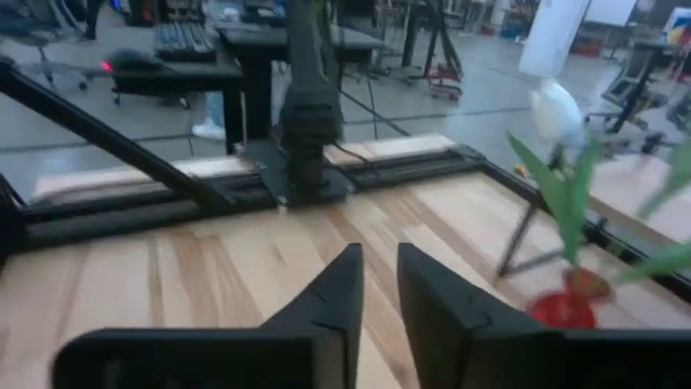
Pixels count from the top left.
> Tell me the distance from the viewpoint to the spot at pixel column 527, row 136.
3.4 meters, roughly.
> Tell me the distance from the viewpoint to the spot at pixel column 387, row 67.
4.6 meters, roughly.
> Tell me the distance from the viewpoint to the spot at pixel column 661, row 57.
2.5 meters, roughly.
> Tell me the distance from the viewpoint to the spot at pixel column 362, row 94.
3.9 meters, roughly.
